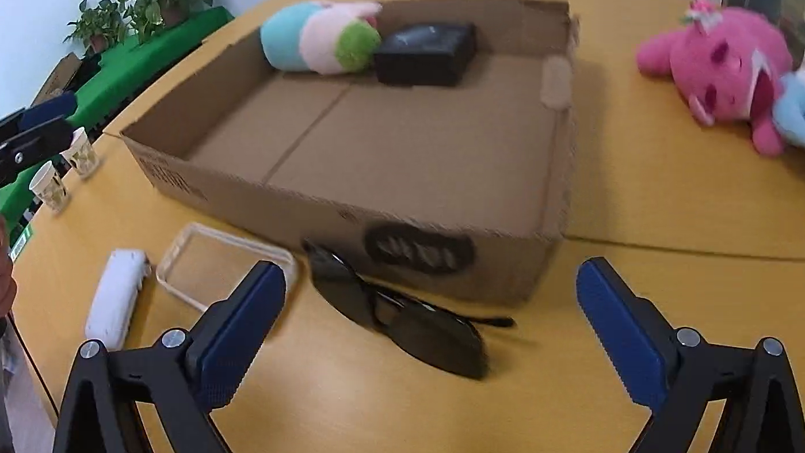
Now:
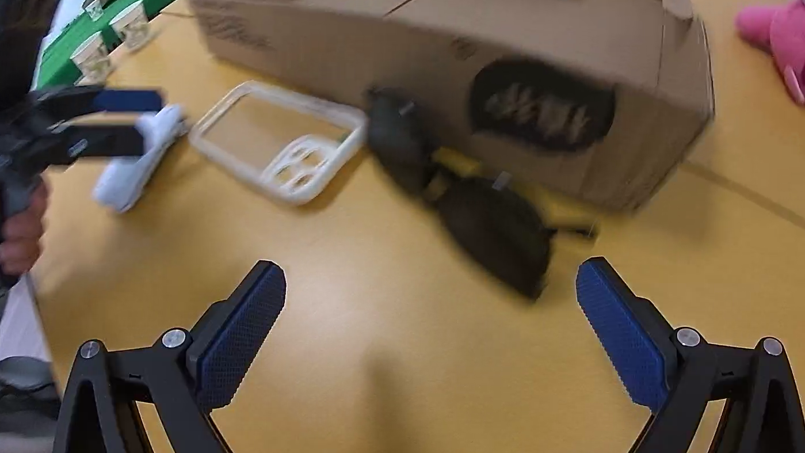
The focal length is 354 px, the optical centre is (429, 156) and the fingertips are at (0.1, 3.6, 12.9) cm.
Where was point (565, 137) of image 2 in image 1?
[446, 265]
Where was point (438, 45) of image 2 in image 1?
[330, 214]
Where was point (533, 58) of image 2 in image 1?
[398, 222]
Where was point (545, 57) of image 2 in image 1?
[407, 220]
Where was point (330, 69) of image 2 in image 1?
[256, 218]
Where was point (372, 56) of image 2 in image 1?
[284, 215]
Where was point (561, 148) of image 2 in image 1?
[447, 272]
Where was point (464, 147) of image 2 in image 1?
[378, 273]
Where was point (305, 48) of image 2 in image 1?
[232, 203]
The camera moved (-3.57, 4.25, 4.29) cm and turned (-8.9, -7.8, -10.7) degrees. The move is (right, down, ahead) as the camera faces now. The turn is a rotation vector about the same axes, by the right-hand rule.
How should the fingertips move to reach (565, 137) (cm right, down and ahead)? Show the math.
Match in image 1: (446, 265)
Lens distortion: too large to triangulate
Depth ≈ 15.1 cm
Right of the camera ≈ 6.1 cm
Down from the camera ≈ -0.9 cm
From the fingertips = (right, down, depth) − fingertips = (6.1, -0.9, 15.1) − (0.1, 3.6, 12.9) = (6.0, -4.5, 2.2) cm
Between the fingers? no
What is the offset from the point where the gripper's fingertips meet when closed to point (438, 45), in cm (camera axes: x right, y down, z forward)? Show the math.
Match in image 1: (330, 214)
Lens distortion: small
Without the rotation = (330, 214) rotated by (8.9, 7.8, 10.7) degrees = (377, 144)
Disparity in y = 144 − 45 = 99 px
Pixels from centre = 144 − 156 = -12 px
Depth = (focal length × move down − pixels from centre × move ahead) / disparity = (354 × 4.25 − (-12) × 4.29) / 99 = (1504.5 − (-51.48)) / 99 = 1555.98 / 99 = 15.7 cm
Right of the camera ≈ 0.4 cm
Down from the camera ≈ -5.1 cm
From the fingertips = (right, down, depth) − fingertips = (0.4, -5.1, 15.7) − (0.1, 3.6, 12.9) = (0.3, -8.7, 2.8) cm
Between the fingers? no
